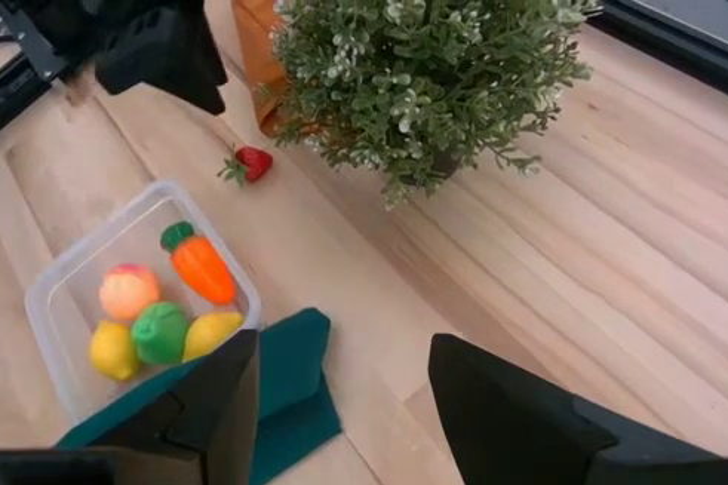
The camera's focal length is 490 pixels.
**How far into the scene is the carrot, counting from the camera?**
Roughly 40.5 cm from the viewpoint.

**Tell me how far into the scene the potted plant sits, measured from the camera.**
It's roughly 26.9 cm from the lens.

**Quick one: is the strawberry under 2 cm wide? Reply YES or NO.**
NO.

